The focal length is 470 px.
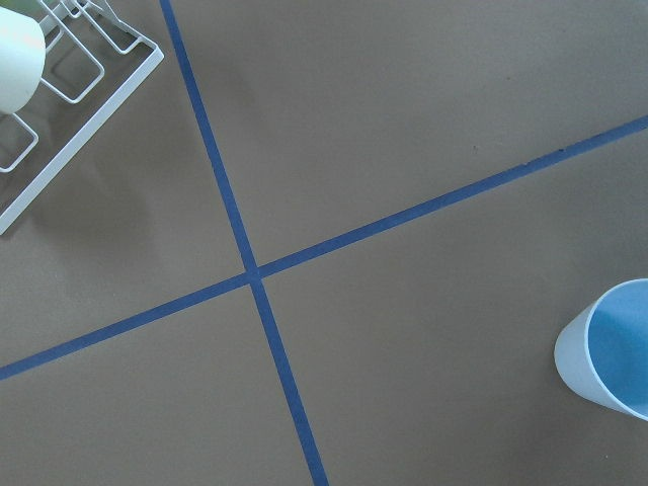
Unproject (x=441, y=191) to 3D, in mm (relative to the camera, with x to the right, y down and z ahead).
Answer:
(94, -43, 376)

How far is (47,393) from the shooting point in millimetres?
368

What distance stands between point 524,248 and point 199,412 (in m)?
0.27

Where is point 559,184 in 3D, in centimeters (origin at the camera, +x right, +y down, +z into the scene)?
(18.3, -4.7, 36.7)

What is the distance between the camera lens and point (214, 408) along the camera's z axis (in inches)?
13.76

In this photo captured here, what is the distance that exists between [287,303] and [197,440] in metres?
0.12

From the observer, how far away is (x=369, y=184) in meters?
0.39

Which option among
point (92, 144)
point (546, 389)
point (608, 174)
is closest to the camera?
point (546, 389)

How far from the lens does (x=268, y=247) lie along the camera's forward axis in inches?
14.98

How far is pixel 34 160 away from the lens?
42.8 centimetres

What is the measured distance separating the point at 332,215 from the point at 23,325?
0.885 feet

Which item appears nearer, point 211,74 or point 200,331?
point 200,331

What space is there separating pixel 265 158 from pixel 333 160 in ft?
0.19

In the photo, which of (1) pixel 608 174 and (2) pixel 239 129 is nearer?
(1) pixel 608 174

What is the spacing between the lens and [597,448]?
1.026 ft

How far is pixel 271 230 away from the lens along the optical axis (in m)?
0.38

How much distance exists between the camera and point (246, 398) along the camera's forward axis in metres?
0.35

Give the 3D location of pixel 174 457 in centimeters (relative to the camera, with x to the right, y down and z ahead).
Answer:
(-10.9, 15.4, 34.3)

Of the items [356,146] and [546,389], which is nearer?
[546,389]

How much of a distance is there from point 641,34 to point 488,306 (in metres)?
0.27

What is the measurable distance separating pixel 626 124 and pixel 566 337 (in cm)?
19.0

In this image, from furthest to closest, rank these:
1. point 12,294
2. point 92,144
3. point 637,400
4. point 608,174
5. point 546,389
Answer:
point 92,144 > point 12,294 > point 608,174 > point 546,389 > point 637,400

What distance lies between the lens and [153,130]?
16.75 inches
